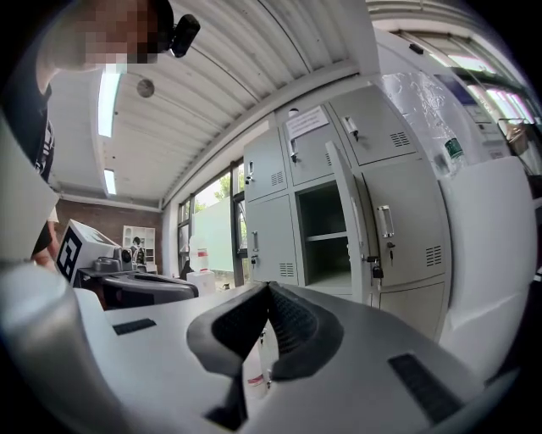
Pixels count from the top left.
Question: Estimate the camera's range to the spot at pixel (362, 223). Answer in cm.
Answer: 35.8 centimeters or so.

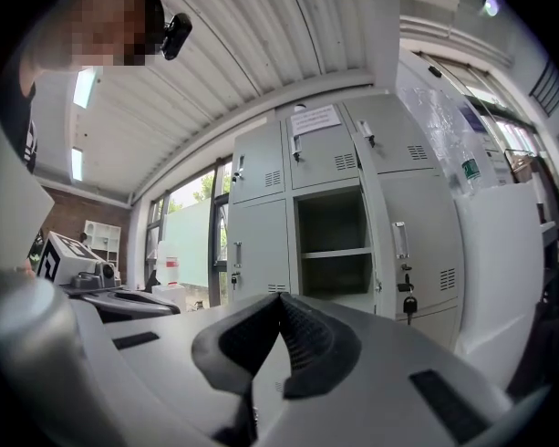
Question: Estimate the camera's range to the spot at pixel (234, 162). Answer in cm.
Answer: 67.4 centimeters or so.

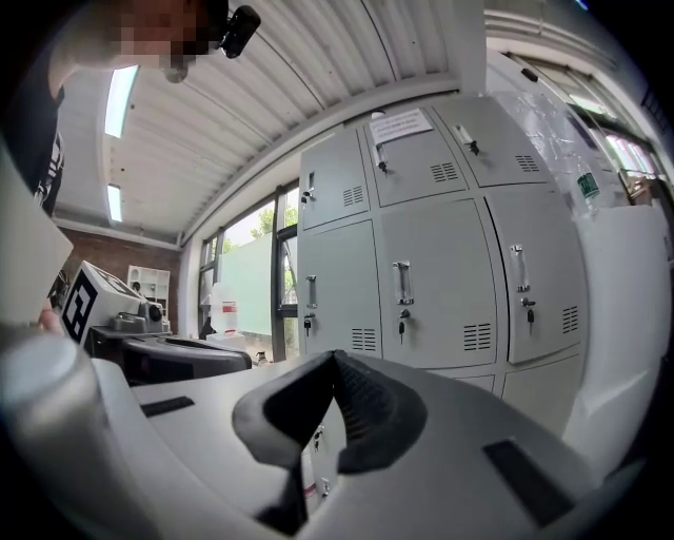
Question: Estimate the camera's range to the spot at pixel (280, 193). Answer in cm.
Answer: 177.7 centimeters or so.

